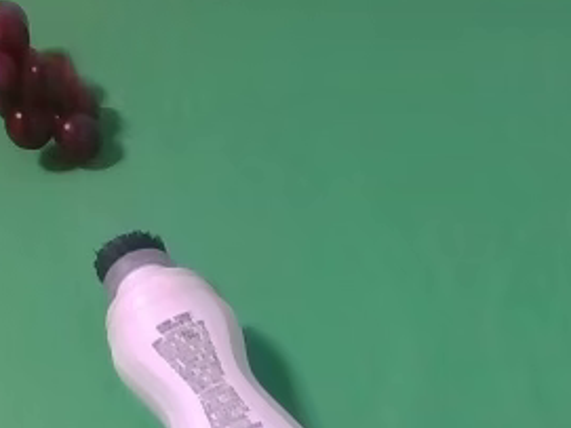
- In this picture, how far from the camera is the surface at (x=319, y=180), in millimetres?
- Approximately 508 mm
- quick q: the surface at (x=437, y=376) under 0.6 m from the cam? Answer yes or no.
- Yes
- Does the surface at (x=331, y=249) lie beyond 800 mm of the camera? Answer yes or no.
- No
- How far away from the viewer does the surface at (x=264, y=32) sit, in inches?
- Approximately 22.6 in
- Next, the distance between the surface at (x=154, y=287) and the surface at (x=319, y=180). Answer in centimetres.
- Approximately 10.6 cm
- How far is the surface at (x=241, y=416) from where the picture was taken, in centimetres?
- Approximately 38.8 cm
